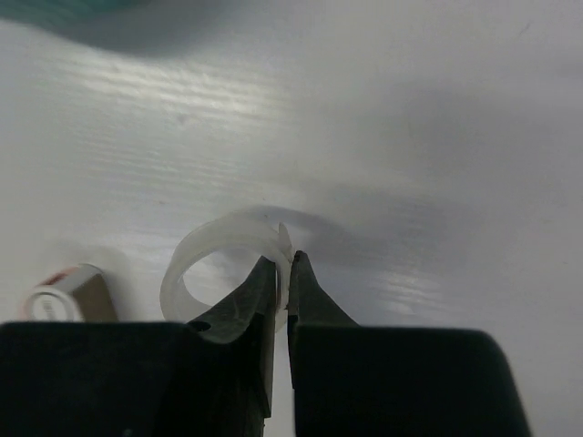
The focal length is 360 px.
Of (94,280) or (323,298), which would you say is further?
(94,280)

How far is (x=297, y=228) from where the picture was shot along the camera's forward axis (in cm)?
17.6

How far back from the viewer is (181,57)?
0.16 metres

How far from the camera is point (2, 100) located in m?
0.16

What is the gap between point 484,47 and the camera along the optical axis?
0.15 meters

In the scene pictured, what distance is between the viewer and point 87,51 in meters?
0.16

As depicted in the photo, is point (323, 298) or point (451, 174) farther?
point (451, 174)

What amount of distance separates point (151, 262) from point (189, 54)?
102mm

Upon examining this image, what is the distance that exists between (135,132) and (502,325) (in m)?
0.21

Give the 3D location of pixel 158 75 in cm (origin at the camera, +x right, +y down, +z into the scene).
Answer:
(-6.3, -6.3, 15.8)

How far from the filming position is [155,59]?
0.513ft

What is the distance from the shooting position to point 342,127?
0.16 m

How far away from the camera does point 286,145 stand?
0.17 m

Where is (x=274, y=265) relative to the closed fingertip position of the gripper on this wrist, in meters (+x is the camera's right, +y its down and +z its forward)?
(-0.003, -0.002, -0.023)

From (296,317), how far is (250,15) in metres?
0.13

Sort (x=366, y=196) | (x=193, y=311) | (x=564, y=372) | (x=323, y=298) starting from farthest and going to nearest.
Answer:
(x=564, y=372)
(x=366, y=196)
(x=193, y=311)
(x=323, y=298)

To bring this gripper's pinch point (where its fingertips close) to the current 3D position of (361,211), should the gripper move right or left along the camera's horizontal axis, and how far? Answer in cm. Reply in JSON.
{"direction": "right", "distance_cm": 3.6}

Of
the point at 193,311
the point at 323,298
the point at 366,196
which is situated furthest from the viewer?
the point at 366,196

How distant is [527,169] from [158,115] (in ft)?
0.57

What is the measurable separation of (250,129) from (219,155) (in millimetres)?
19

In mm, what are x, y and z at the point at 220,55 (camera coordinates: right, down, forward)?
(-34, -70, 156)

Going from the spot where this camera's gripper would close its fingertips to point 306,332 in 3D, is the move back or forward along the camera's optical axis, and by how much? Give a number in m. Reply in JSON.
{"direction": "back", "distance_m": 0.115}

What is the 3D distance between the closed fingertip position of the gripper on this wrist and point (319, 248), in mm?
33

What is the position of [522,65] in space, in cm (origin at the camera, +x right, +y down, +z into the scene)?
(9.7, -6.6, 15.4)

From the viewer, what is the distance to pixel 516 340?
0.19 m

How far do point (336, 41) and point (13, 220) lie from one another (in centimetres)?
17.9

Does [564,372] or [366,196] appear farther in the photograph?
[564,372]
